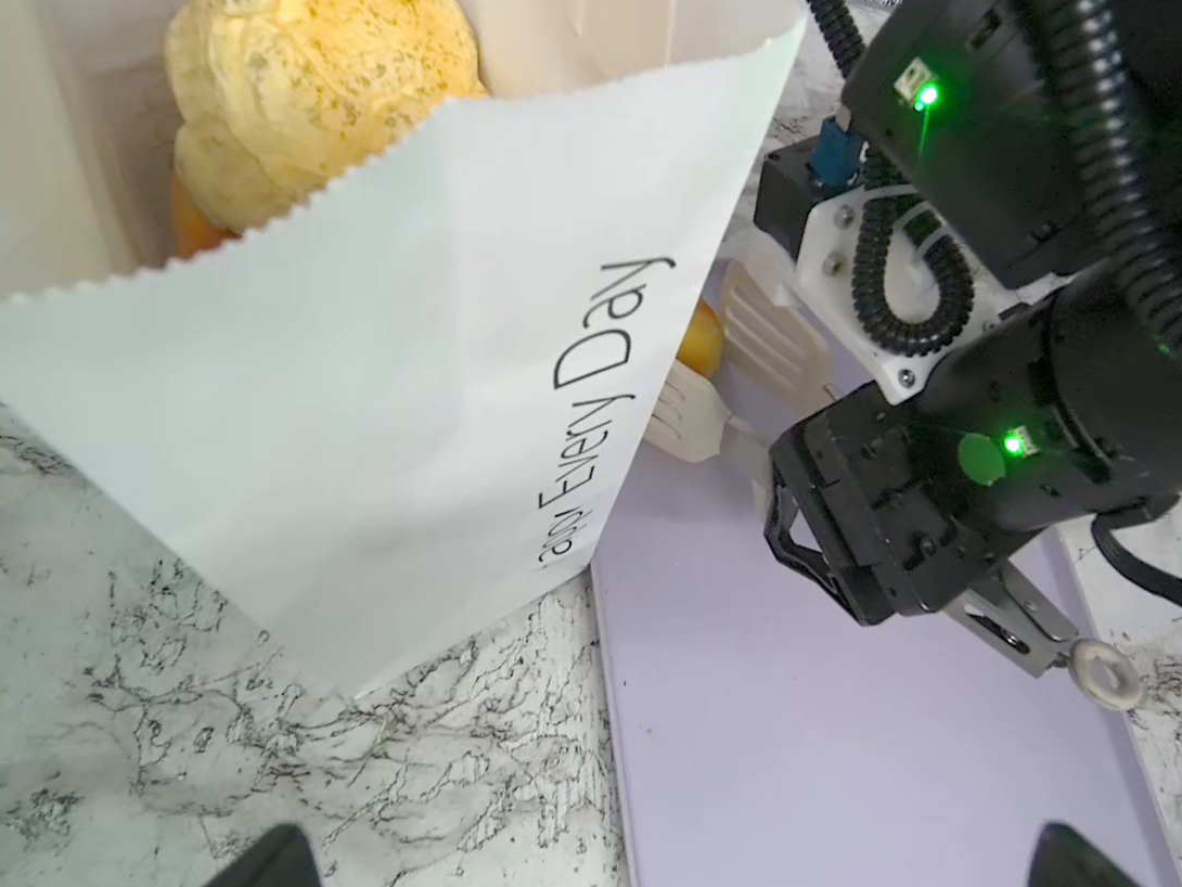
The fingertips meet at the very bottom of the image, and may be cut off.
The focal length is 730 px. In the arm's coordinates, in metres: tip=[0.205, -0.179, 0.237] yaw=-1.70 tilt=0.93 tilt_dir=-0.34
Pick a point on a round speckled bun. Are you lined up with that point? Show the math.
Round speckled bun: pixel (320, 39)
Spot straight below the gripper: (506, 831)
Error right in the picture ≈ -0.079 m
Error up in the picture ≈ 0.177 m
Picture right, in the arm's axes = (cos(yaw), sin(yaw)) = (cos(-1.70), sin(-1.70)) = (-0.129, -0.992)
Picture up, in the arm's axes = (-sin(yaw), cos(yaw)) = (0.992, -0.129)
Move = error right × picture right + error up × picture up = -0.079 × (-0.129, -0.992) + 0.177 × (0.992, -0.129) = (0.186, 0.056) m
Goal = tip + move = (0.205, -0.179) + (0.186, 0.056) = (0.391, -0.123) m
Distance to move = √(0.186² + 0.056²) = 0.194 m
Lined up (within 0.02 m)? 0.194 ≥ 0.02, so no
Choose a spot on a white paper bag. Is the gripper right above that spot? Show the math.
White paper bag: pixel (356, 400)
Spot straight below the gripper: (506, 831)
Error right in the picture ≈ -0.047 m
Error up in the picture ≈ 0.061 m
Picture right, in the arm's axes = (cos(yaw), sin(yaw)) = (cos(-1.70), sin(-1.70)) = (-0.129, -0.992)
Picture up, in the arm's axes = (-sin(yaw), cos(yaw)) = (0.992, -0.129)
Move = error right × picture right + error up × picture up = -0.047 × (-0.129, -0.992) + 0.061 × (0.992, -0.129) = (0.067, 0.039) m
Goal = tip + move = (0.205, -0.179) + (0.067, 0.039) = (0.272, -0.140) m
Distance to move = √(0.067² + 0.039²) = 0.078 m
Lined up (within 0.02 m)? 0.078 ≥ 0.02, so no
